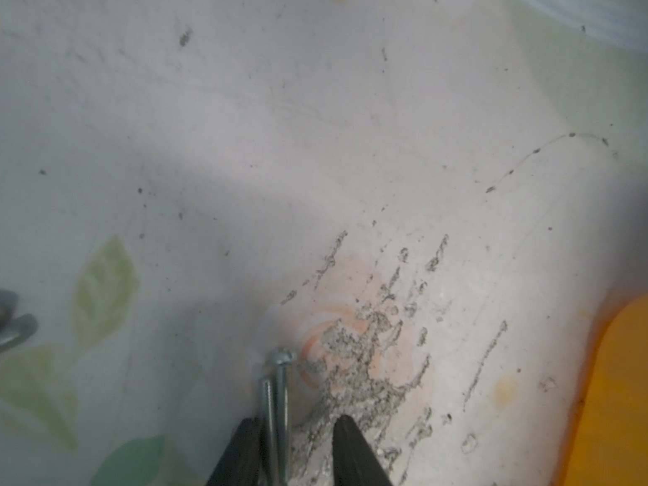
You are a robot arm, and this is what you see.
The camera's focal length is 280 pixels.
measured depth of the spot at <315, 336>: 10.0 centimetres
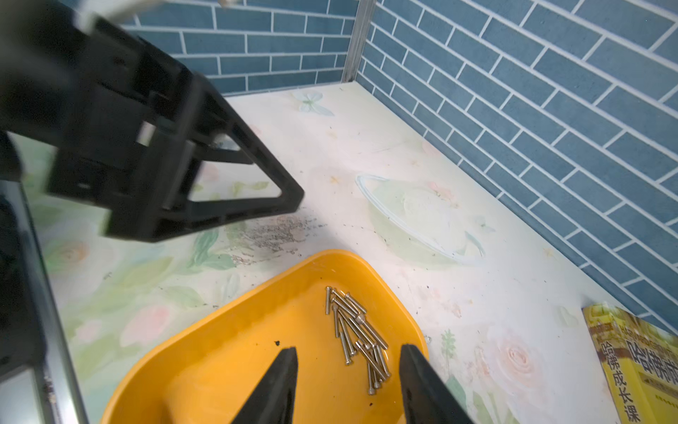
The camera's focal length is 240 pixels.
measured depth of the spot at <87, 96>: 9.0 centimetres
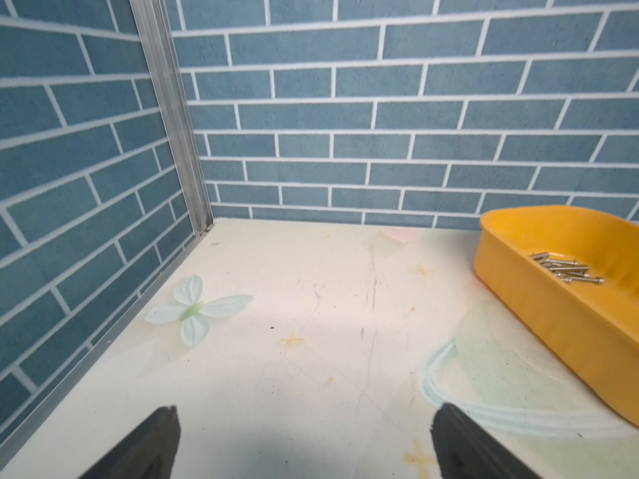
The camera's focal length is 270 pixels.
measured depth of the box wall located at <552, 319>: 24.9 centimetres
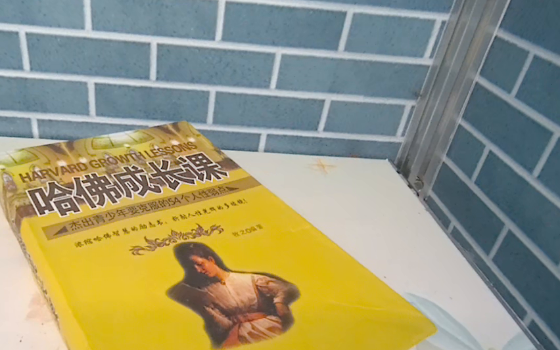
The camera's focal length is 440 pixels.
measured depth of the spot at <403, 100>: 51.7 centimetres
